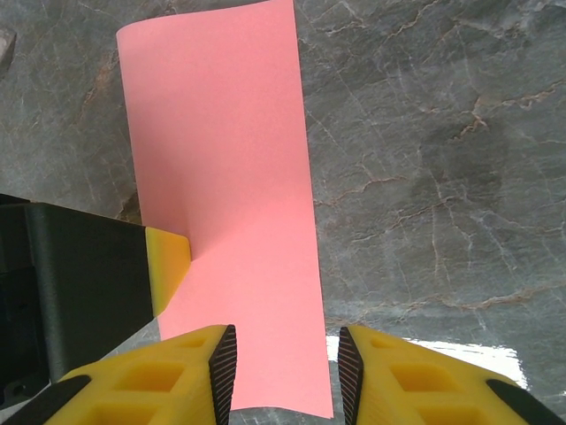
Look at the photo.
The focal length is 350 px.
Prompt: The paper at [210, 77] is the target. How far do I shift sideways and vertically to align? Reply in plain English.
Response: Approximately 37 millimeters left and 57 millimeters up.

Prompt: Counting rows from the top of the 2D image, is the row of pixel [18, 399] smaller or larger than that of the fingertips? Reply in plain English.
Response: The row number is larger for pixel [18, 399].

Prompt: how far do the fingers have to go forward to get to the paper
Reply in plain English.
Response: Around 108 millimeters forward.

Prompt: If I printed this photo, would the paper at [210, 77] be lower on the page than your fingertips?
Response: No.

